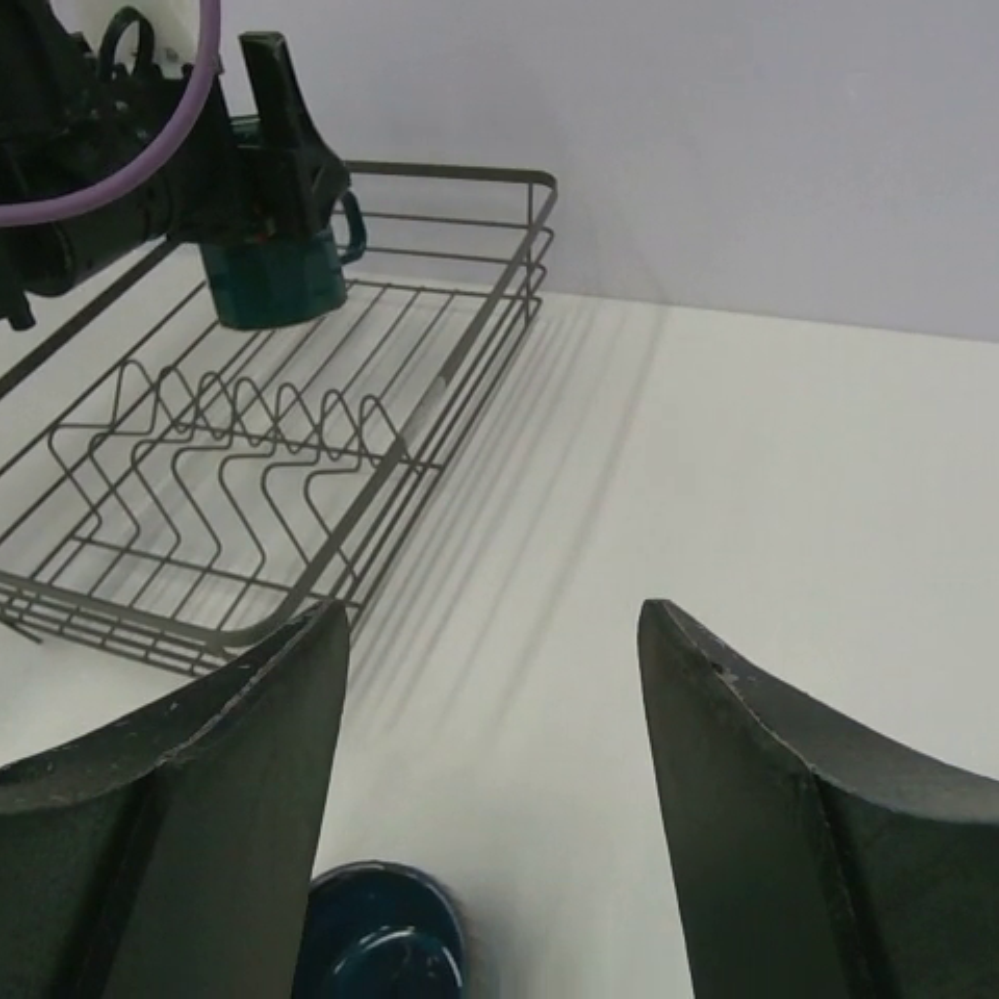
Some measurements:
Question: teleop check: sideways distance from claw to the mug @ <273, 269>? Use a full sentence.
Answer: The lateral move that lines the hand up with the mug @ <273, 269> is 133 mm left.

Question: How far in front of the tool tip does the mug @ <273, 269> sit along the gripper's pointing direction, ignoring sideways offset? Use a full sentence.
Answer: Moving straight along its axis, the tool tip reaches the level of the mug @ <273, 269> after 327 mm.

